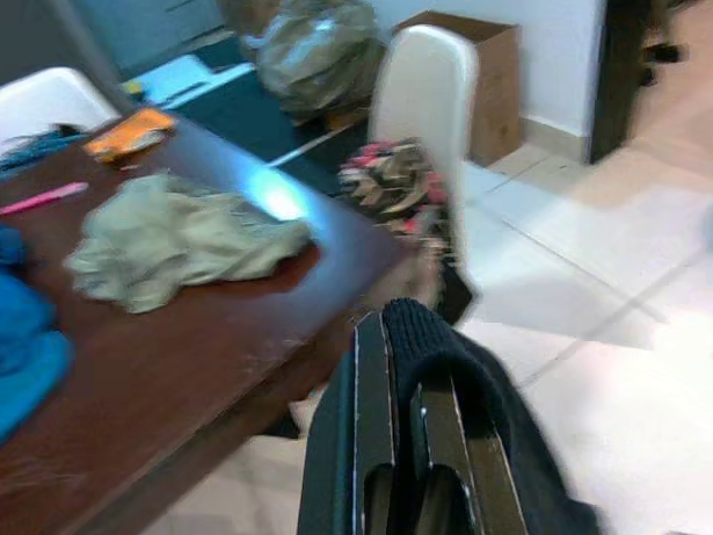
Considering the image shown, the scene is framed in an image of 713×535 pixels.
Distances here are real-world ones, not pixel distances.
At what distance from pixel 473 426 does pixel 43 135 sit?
133.1 centimetres

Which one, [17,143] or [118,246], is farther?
[17,143]

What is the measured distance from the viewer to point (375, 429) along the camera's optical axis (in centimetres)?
7.0

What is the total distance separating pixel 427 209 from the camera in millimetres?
687

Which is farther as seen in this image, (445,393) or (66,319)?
(66,319)

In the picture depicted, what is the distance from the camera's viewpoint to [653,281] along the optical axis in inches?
45.19

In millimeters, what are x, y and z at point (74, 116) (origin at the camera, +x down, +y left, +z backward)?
(-365, 682, -1149)

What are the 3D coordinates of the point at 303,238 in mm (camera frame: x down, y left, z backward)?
(-26, 49, -434)

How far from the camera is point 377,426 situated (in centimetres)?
7.0

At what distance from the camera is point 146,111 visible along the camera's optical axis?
2.822 ft

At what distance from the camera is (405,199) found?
27.07 inches

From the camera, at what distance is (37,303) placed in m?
0.500

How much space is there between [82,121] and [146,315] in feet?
3.074

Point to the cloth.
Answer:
(446,349)

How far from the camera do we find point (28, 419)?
1.303 feet

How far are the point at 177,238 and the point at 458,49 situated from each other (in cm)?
42.3

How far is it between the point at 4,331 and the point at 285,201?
29.7 cm
